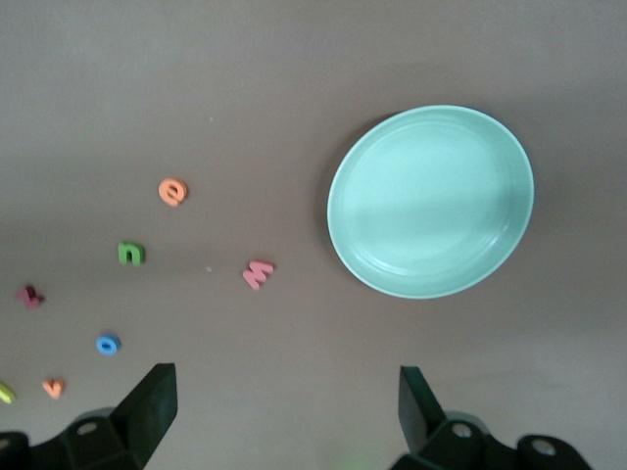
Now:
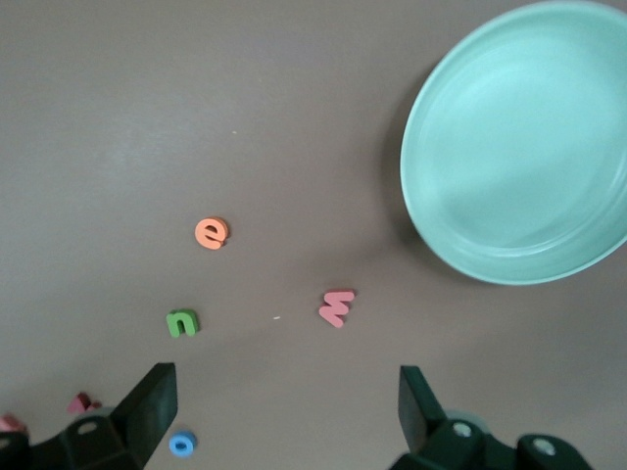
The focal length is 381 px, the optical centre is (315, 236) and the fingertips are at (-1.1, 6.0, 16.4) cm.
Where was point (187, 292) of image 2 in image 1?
[141, 231]
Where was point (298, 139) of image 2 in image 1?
[261, 140]
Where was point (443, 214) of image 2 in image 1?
[353, 227]
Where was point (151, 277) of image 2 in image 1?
[113, 211]
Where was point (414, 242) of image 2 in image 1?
[328, 241]
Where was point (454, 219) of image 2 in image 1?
[360, 233]
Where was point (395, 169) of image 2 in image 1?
[327, 186]
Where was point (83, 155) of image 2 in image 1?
[77, 95]
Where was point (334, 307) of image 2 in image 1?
[255, 274]
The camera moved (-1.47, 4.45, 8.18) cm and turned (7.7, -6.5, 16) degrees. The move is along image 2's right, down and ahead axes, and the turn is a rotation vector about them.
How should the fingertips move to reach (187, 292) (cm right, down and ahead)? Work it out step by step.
Match in image 1: (141, 231)
Lens distortion: small
Corrected for the turn = (141, 231) rotated by (-7.7, 6.5, -16) degrees = (200, 322)
Shift in y = 322 - 292 = 30 px
Pixels from centre = 322 - 236 = 86 px
Depth = (focal length * move down - pixels from centre * move ahead) / shift = (381 * 4.45 - 86 * 8.18) / 30 = (1695.45 - 703.48) / 30 = 991.97 / 30 = 33.1 cm
Right of the camera = (x - centre x) * depth / focal length = (187 - 315) * 33.1 / 381 = -11.1 cm
Down from the camera = (y - centre y) * depth / focal length = (292 - 236) * 33.1 / 381 = 4.9 cm
Offset = (right, down, depth) - fingertips = (-11.1, 4.9, 33.1) - (-1.1, 6.0, 16.4) = (-10.0, -1.1, 16.7) cm
If I closed now, would that point be between the fingertips? no
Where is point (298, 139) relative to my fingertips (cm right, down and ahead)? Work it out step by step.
Match in image 1: (261, 140)
Lens distortion: small
Corrected for the turn = (261, 140) rotated by (-7.7, 6.5, -16) degrees = (288, 205)
Shift in y = 205 - 139 = 66 px
Pixels from centre = 205 - 236 = -31 px
Depth = (focal length * move down - pixels from centre * move ahead) / shift = (381 * 4.45 - (-31) * 8.18) / 66 = (1695.45 - (-253.58)) / 66 = 1949.03 / 66 = 29.5 cm
Right of the camera = (x - centre x) * depth / focal length = (298 - 315) * 29.5 / 381 = -1.3 cm
Down from the camera = (y - centre y) * depth / focal length = (139 - 236) * 29.5 / 381 = -7.5 cm
Offset = (right, down, depth) - fingertips = (-1.3, -7.5, 29.5) - (-1.1, 6.0, 16.4) = (-0.2, -13.5, 13.1) cm
If I closed now, would that point be between the fingertips? no
